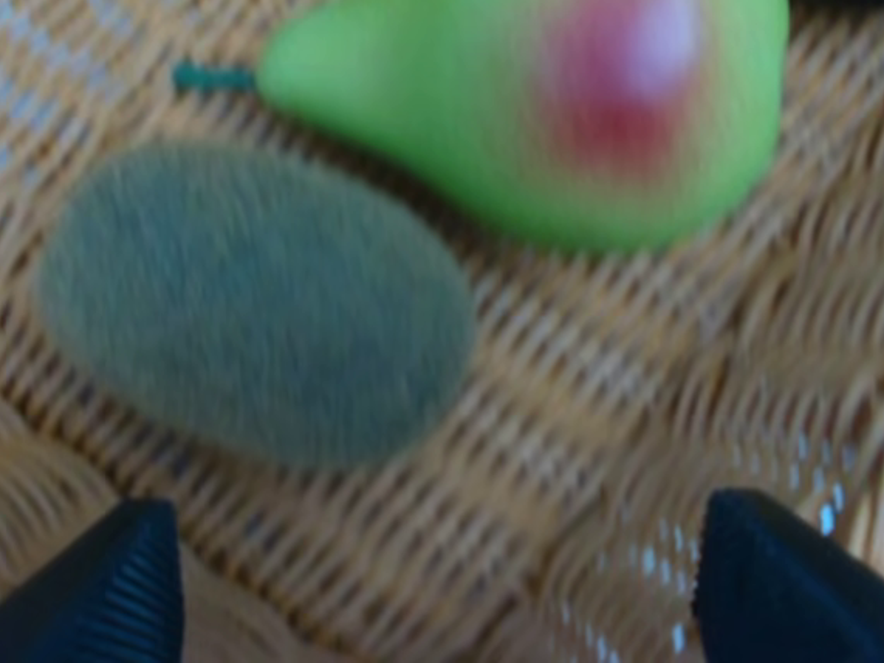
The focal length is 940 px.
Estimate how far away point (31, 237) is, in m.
0.192
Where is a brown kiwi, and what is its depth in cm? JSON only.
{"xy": [256, 322], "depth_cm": 14.7}
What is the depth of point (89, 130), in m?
0.197
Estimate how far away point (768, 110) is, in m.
0.156
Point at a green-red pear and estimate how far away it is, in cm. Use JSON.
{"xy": [542, 90], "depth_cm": 15.1}
